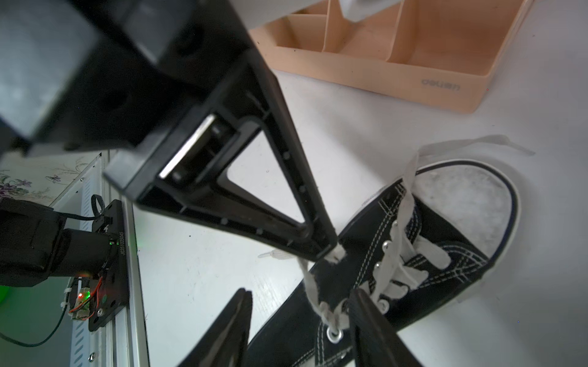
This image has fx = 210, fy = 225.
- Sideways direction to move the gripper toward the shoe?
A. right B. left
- A. right
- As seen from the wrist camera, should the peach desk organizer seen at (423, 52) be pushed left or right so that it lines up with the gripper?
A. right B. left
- B. left
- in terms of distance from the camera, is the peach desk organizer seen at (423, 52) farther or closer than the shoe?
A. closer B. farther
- B. farther
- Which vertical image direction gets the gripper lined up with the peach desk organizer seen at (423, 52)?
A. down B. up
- B. up
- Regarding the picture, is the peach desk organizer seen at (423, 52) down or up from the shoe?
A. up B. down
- A. up
